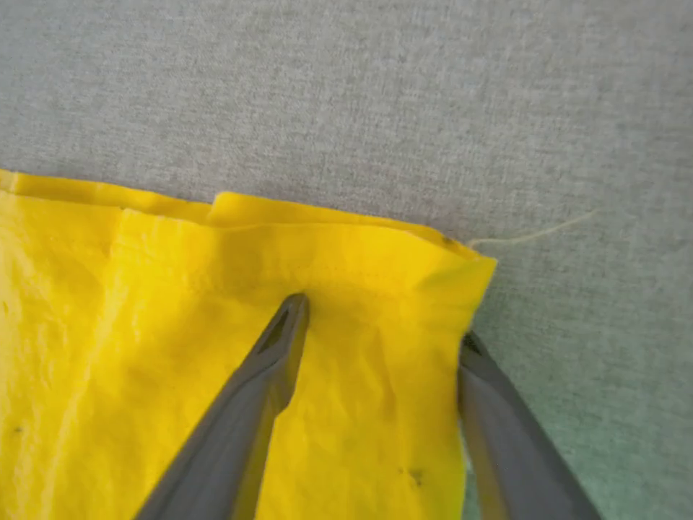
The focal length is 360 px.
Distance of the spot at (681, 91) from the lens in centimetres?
Its depth is about 8.7 centimetres.
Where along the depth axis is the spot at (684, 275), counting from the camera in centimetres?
That's 8.3 centimetres.
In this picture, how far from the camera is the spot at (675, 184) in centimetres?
8.5 centimetres.
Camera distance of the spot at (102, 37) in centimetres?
It's roughly 14.5 centimetres from the lens.
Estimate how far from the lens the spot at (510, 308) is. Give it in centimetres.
The spot at (510, 308) sits about 9.6 centimetres away.
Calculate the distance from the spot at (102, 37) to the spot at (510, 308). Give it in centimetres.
Roughly 17.8 centimetres.
